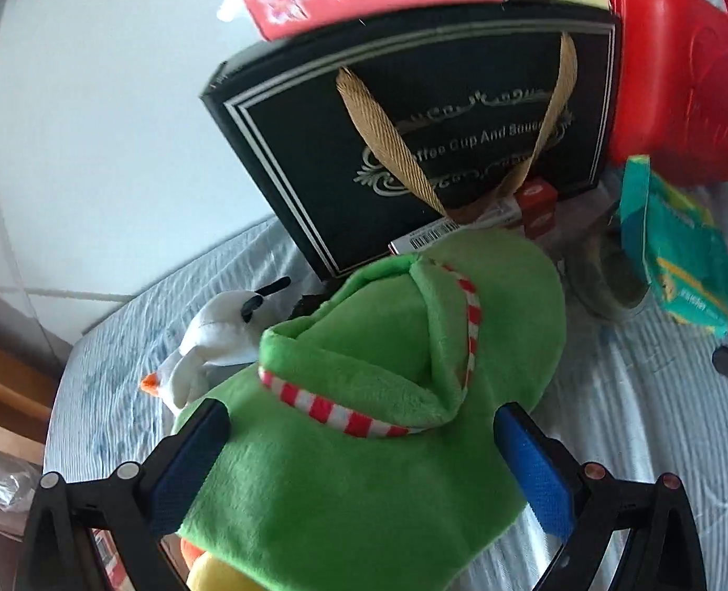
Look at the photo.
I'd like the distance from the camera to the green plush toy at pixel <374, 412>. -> 99 millimeters
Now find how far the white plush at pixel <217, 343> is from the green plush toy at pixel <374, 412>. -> 151 millimeters
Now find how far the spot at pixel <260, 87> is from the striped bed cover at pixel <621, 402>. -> 278 millimeters
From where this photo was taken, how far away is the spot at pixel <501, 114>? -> 165 millimeters
